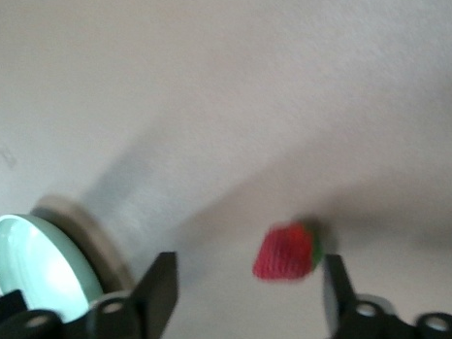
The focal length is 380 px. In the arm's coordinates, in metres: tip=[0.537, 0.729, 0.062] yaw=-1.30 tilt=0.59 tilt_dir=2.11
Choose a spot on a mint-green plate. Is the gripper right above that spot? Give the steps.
Mint-green plate: pixel (38, 261)
Going straight down, the gripper lands at: (284, 243)
Gap right in the image ≈ -0.324 m
Gap up in the image ≈ -0.135 m
Image right, in the arm's axes = (cos(yaw), sin(yaw)) = (cos(-1.30), sin(-1.30)) = (0.267, -0.964)
Image up, in the arm's axes = (-sin(yaw), cos(yaw)) = (0.964, 0.267)
Move = gap right · image right + gap up · image up = -0.324 · (0.267, -0.964) + (-0.135) · (0.964, 0.267) = (-0.217, 0.276) m
New position = tip + move = (0.537, 0.729) + (-0.217, 0.276) = (0.320, 1.005) m
Length of the move = √((-0.217)² + 0.276²) = 0.351 m
Lined up (within 0.02 m)? 0.351 ≥ 0.02, so no
